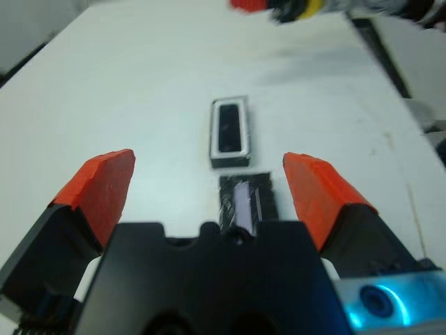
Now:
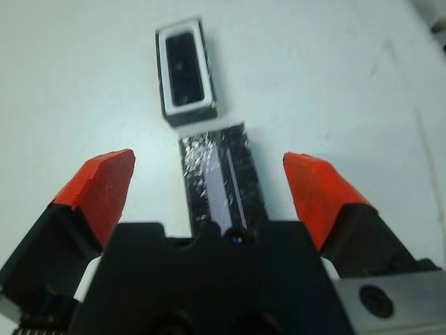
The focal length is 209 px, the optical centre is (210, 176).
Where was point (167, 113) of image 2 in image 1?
[212, 156]
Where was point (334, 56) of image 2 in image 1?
[343, 137]
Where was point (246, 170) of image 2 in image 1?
[270, 207]
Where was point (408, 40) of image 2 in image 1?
[405, 133]
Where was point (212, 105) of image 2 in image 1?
[247, 156]
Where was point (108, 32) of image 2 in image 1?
[173, 95]
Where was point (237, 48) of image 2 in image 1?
[270, 121]
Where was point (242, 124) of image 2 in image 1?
[269, 173]
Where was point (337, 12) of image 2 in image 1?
[348, 107]
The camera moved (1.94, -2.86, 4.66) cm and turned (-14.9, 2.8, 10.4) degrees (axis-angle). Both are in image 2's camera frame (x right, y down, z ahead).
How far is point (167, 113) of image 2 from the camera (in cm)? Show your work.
Match in image 1: (212, 156)
Lens distortion: small
Without the rotation = (212, 156) rotated by (14.9, -2.8, -10.4) degrees = (193, 100)
Shift in x = 193 - 167 = 26 px
Pixels from centre = 193 - 210 = -17 px
Depth = (focal length × move right - pixels from centre × move ahead) / shift = (209 × 1.94 - (-17) × 4.66) / 26 = (405.46 - (-79.22)) / 26 = 484.68 / 26 = 18.6 cm
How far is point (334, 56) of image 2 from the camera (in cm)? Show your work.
Match in image 1: (343, 137)
Lens distortion: small
Without the rotation = (343, 137) rotated by (14.9, -2.8, -10.4) degrees = (327, 54)
Shift in x = 327 - 334 = -7 px, too small to triangulate
Estimated depth ≈ 19.8 cm
